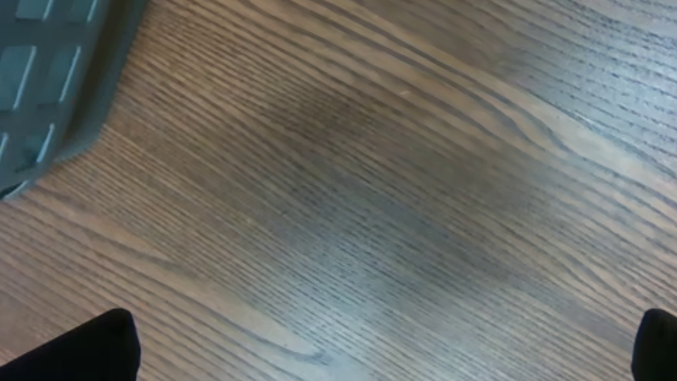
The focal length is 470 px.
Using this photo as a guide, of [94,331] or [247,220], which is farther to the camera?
[247,220]

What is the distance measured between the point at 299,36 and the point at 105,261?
16.9cm

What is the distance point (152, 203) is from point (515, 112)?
18.9cm

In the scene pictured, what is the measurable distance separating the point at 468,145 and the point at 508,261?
0.056 m

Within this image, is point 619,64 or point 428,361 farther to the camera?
point 428,361

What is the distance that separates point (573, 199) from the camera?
0.195 metres

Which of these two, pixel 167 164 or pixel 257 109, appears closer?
pixel 257 109

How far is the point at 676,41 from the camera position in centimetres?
17.0

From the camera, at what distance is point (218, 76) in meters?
0.231

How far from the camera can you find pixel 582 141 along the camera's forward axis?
0.189m

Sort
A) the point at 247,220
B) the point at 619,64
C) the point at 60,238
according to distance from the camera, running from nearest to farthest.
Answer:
the point at 619,64, the point at 247,220, the point at 60,238

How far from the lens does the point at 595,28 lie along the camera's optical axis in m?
0.178

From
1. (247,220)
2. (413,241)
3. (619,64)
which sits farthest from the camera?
(247,220)

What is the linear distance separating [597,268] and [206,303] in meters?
0.197

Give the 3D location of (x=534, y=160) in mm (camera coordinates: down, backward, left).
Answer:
(-13, -196, -85)

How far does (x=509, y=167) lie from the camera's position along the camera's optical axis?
20.0 centimetres

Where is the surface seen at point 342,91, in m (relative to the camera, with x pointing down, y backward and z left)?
(-0.045, -0.214, -0.002)

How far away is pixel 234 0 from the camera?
0.220 metres

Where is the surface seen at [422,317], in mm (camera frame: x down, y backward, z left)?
(62, -228, -41)

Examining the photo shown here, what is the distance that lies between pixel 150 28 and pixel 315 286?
151mm

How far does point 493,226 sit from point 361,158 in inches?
2.66

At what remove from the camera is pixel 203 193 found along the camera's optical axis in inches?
9.77

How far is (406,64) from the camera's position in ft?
0.666
